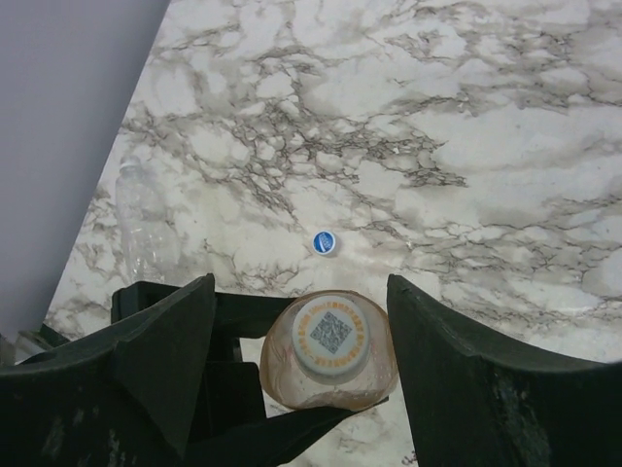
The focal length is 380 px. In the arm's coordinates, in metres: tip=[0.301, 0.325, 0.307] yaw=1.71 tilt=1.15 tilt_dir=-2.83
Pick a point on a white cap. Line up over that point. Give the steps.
White cap: pixel (331, 328)
Where the gripper would land: (408, 316)
Offset right in the picture ≈ 0.013 m (measured in the arm's xy plane; from this camera angle, the point appears left of the landing spot)
Offset up in the picture ≈ -0.017 m
Picture right, in the arm's axes = (cos(yaw), sin(yaw)) = (cos(1.71), sin(1.71)) = (-0.139, 0.990)
Picture up, in the arm's axes = (-sin(yaw), cos(yaw)) = (-0.990, -0.139)
Move = offset right × picture right + offset up × picture up = 0.013 × (-0.139, 0.990) + (-0.017) × (-0.990, -0.139) = (0.015, 0.015) m
New position = tip + move = (0.301, 0.325) + (0.015, 0.015) = (0.316, 0.340) m
Distance to move = √(0.015² + 0.015²) = 0.021 m
Lined up before moving (within 0.02 m)? 0.021 ≥ 0.02, so no
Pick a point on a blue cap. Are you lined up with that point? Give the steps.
Blue cap: pixel (325, 242)
Where the gripper would land: (408, 316)
Offset right in the picture ≈ -0.087 m
Offset up in the picture ≈ 0.086 m
Picture right, in the arm's axes = (cos(yaw), sin(yaw)) = (cos(1.71), sin(1.71)) = (-0.139, 0.990)
Picture up, in the arm's axes = (-sin(yaw), cos(yaw)) = (-0.990, -0.139)
Move = offset right × picture right + offset up × picture up = -0.087 × (-0.139, 0.990) + 0.086 × (-0.990, -0.139) = (-0.073, -0.098) m
New position = tip + move = (0.301, 0.325) + (-0.073, -0.098) = (0.228, 0.227) m
Distance to move = √((-0.073)² + (-0.098)²) = 0.122 m
Lined up (within 0.02 m)? 0.122 ≥ 0.02, so no
